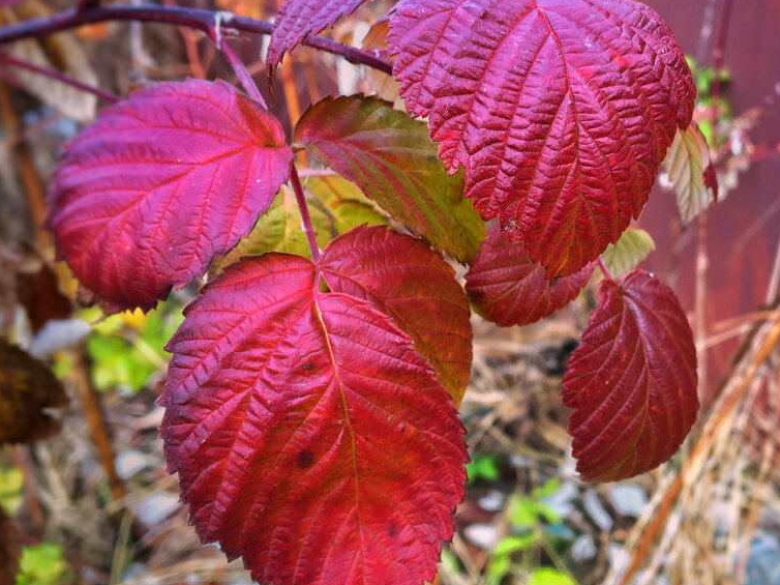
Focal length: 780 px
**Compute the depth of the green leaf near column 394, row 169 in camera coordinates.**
About 17.7 centimeters.

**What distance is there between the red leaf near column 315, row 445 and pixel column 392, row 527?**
About 2.3 centimeters.

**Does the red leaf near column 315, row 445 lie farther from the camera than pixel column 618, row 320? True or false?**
False.

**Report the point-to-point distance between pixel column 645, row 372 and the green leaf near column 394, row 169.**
About 7.7 centimeters.

